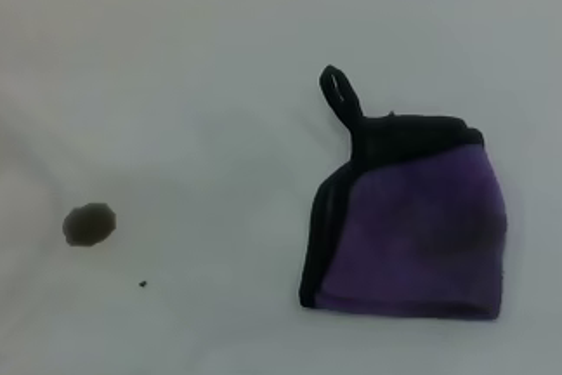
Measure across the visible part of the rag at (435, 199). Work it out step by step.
Actual size ≈ 10.4 cm
Endpoints: (317, 188), (504, 206)
Size in the image = √((504 − 317)² + (206 − 188)²) = 188 px
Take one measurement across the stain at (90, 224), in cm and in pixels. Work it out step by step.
Actual size ≈ 3.2 cm
Endpoints: (63, 234), (116, 216)
Size in the image = √((116 − 63)² + (234 − 216)²) = 56 px
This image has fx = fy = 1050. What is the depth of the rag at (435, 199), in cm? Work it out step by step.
Distance = focal length × actual size ÷ size in the image = 1050 × 10.4 ÷ 188 = 58.1 cm
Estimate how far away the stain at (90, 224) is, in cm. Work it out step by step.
Distance = focal length × actual size ÷ size in the image = 1050 × 3.2 ÷ 56 = 60.0 cm
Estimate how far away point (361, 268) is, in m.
0.561
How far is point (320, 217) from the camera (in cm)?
57.9
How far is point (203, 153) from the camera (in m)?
0.637
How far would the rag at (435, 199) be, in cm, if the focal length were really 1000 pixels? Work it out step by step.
Distance = focal length × actual size ÷ size in the image = 1000 × 10.4 ÷ 188 = 55.3 cm
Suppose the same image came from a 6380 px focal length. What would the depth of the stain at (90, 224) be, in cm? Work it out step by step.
Distance = focal length × actual size ÷ size in the image = 6380 × 3.2 ÷ 56 = 364.6 cm
